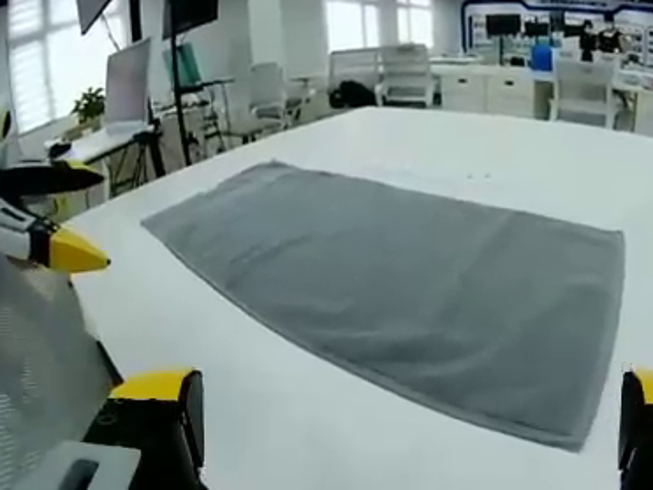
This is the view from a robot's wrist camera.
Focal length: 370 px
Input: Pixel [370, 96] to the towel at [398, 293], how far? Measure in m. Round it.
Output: That's roughly 2.71 metres.
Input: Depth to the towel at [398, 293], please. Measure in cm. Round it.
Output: Close to 39 centimetres.
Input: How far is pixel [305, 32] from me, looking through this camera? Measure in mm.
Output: It's about 4271 millimetres away.
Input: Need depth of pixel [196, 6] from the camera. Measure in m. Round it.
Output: The camera is 1.69 metres from pixel [196, 6].
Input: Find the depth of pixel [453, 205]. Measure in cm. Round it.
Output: I'd say 55 centimetres.
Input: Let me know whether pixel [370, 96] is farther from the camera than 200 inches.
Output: No.
